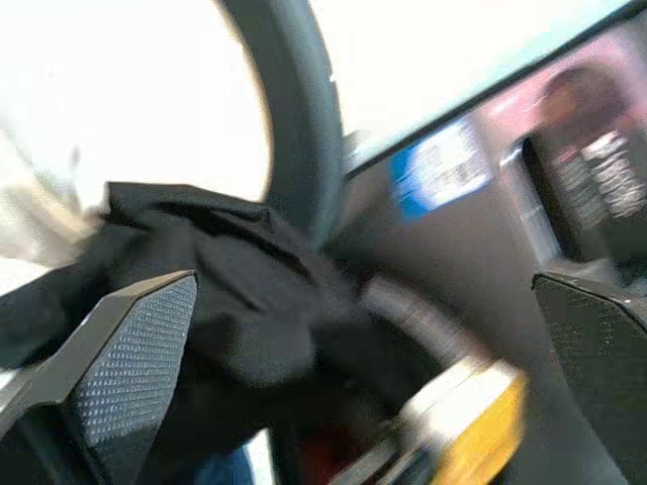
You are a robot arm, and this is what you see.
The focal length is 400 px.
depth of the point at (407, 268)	13 in.
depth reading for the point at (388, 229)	14 in.
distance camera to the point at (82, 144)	12 in.
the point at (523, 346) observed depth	11 in.
